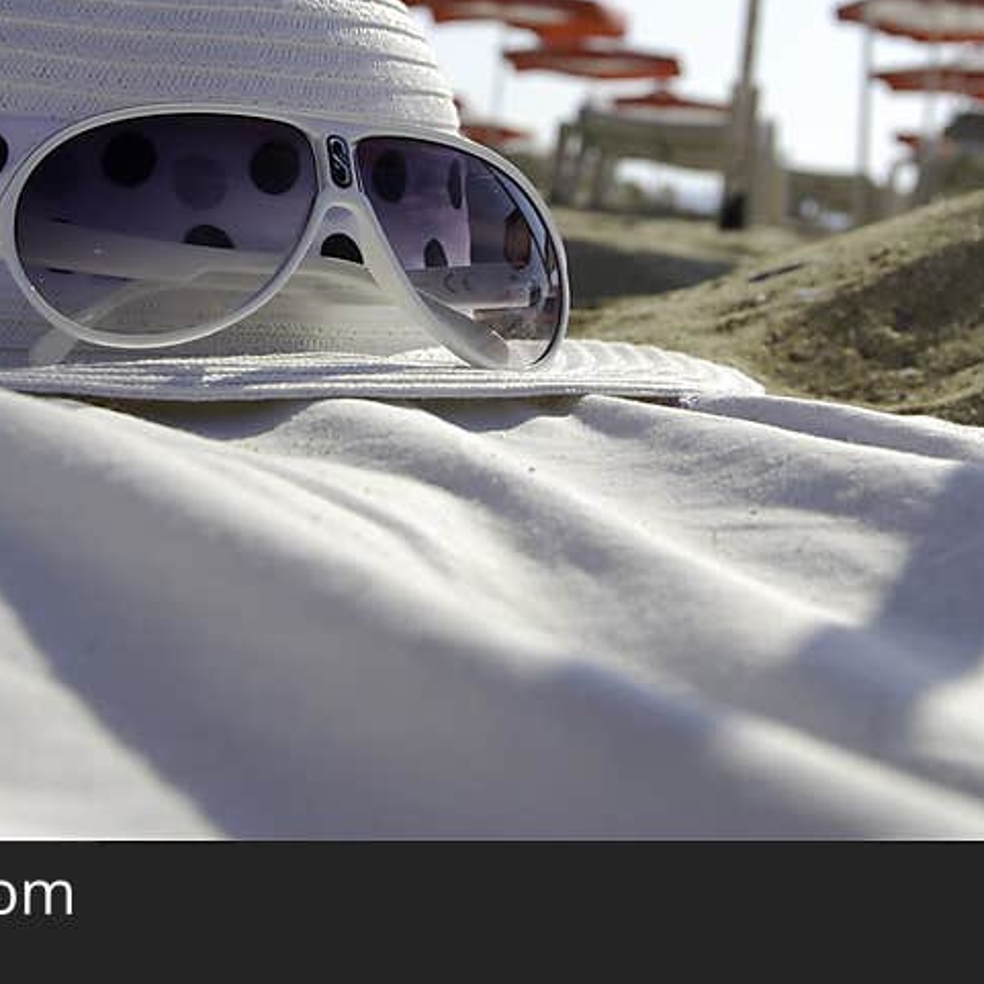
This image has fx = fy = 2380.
Measure the straight-line distance from the hat crown at (x=119, y=27) to the sunglasses at (x=275, y=230). Give it in mm.
Answer:
61 mm
Depth of the hat crown at (x=119, y=27) from the viewer in mm?
Answer:
568 mm
From the camera, how far is the sunglasses at (x=275, y=230) in mm?
Answer:
571 mm
From the camera, how far is the white sunglasses frame at (x=316, y=226) in mm?
Answer:
563 mm
How much further from the camera does the purple tinted lens at (x=164, y=219) appear to be than the surface at (x=189, y=743) in mm?
Answer:
189 mm
